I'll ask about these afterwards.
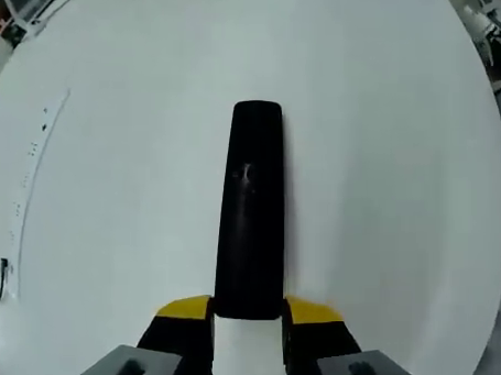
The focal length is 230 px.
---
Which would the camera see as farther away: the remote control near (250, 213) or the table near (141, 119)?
table
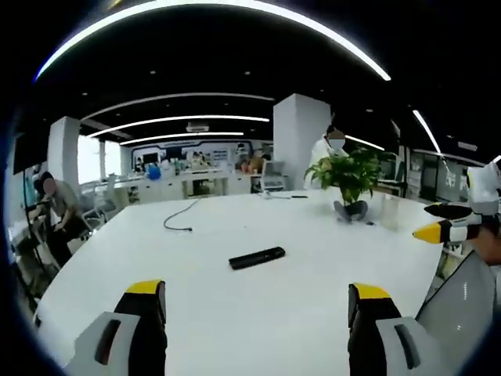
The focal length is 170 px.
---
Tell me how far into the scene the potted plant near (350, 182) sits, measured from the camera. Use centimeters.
67.0
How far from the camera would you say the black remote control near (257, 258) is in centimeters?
39.7
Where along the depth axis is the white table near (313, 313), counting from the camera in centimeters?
22.9
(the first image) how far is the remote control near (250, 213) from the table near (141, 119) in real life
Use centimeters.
14.8
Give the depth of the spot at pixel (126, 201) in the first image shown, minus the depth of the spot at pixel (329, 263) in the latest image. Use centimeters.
-19.9
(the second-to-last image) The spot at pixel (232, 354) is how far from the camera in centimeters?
14.6
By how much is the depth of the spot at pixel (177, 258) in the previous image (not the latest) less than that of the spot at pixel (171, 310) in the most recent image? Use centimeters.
5.5
